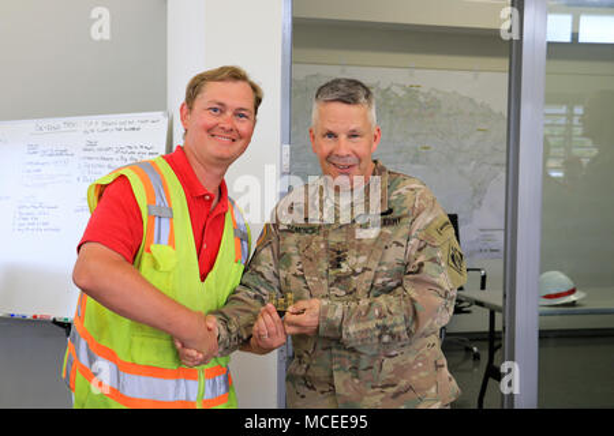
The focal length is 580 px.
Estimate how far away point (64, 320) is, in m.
2.97
